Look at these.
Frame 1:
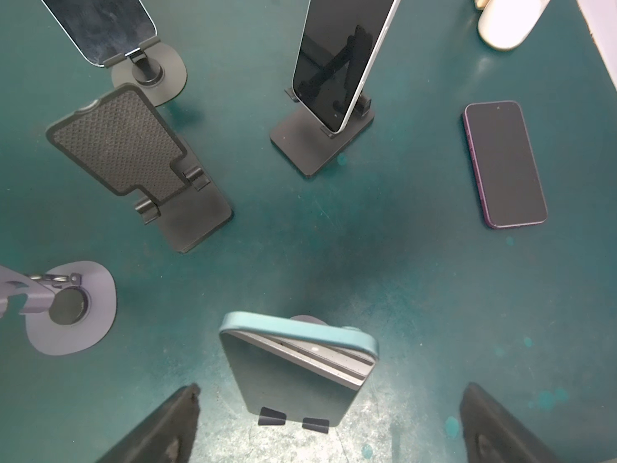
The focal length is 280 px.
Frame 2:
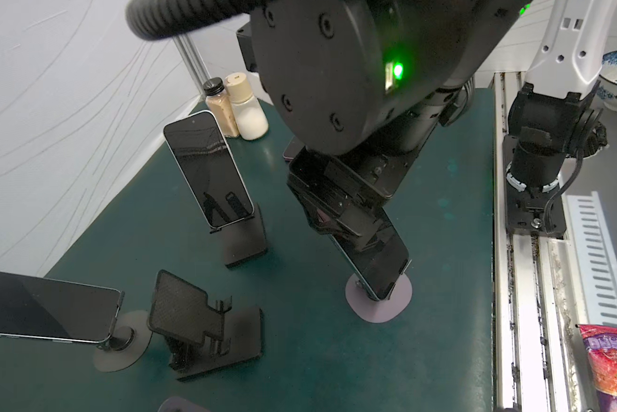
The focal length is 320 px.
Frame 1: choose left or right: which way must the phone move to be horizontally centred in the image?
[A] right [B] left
[B]
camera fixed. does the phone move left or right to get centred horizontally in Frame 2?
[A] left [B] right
[B]
